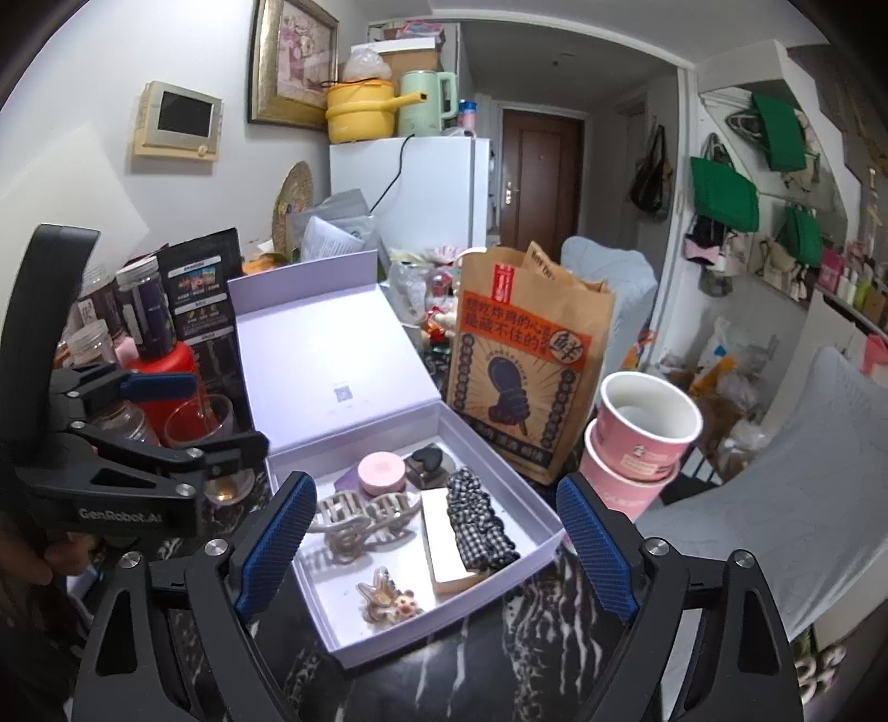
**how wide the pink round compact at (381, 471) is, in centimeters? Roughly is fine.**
Around 5 centimeters across.

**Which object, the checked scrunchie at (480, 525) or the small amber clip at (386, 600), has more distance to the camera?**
The checked scrunchie is deeper.

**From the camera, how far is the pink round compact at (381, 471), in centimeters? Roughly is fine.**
Estimated at 34 centimeters.

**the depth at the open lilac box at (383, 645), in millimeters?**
Around 197 millimeters.

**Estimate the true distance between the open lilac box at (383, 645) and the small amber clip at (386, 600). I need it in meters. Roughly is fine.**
0.04 meters or so.

